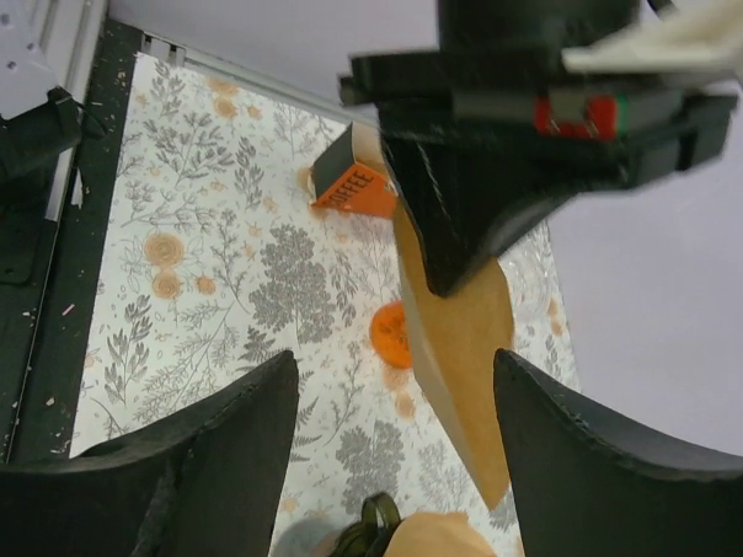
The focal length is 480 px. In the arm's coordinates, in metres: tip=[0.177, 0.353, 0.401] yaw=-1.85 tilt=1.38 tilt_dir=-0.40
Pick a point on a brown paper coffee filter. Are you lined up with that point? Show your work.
Brown paper coffee filter: at (436, 552)
Where the gripper would land if it went straight down: (173, 483)
Error right in the picture ~ 0.154 m
Error up in the picture ~ -0.056 m
Picture right, in the arm's axes = (cos(yaw), sin(yaw)) = (cos(-1.85), sin(-1.85)) = (-0.276, -0.961)
Picture up, in the arm's axes = (-sin(yaw), cos(yaw)) = (0.961, -0.276)
Move = error right * picture right + error up * picture up = 0.154 * (-0.276, -0.961) + (-0.056) * (0.961, -0.276) = (-0.096, -0.133) m
New position = tip + move = (0.177, 0.353) + (-0.096, -0.133) = (0.081, 0.220) m
Length of the move = sqrt((-0.096)**2 + (-0.133)**2) = 0.164 m
Lined up (within 0.02 m)? 0.164 >= 0.02, so no
